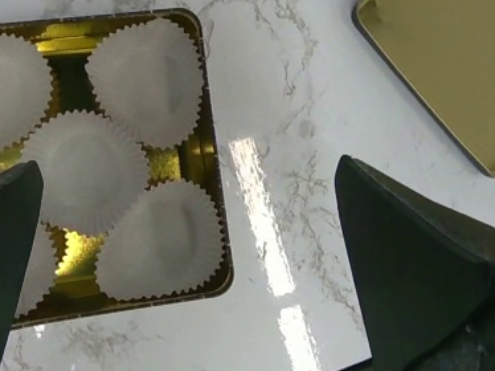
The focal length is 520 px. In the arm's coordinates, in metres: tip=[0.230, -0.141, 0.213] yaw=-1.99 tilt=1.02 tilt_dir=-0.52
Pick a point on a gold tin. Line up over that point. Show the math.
Gold tin: pixel (489, 20)
Spot straight below the gripper: (143, 177)
Offset right in the picture ≈ 0.270 m
Offset up in the picture ≈ 0.119 m
Picture right, in the arm's axes = (cos(yaw), sin(yaw)) = (cos(-1.99), sin(-1.99)) = (-0.407, -0.913)
Picture up, in the arm's axes = (-sin(yaw), cos(yaw)) = (0.913, -0.407)
Move = offset right × picture right + offset up × picture up = 0.270 × (-0.407, -0.913) + 0.119 × (0.913, -0.407) = (-0.001, -0.295) m
Goal = tip + move = (0.230, -0.141) + (-0.001, -0.295) = (0.229, -0.436) m
Distance to move = √((-0.001)² + (-0.295)²) = 0.295 m
Lined up already (within 0.02 m)? 0.295 ≥ 0.02, so no
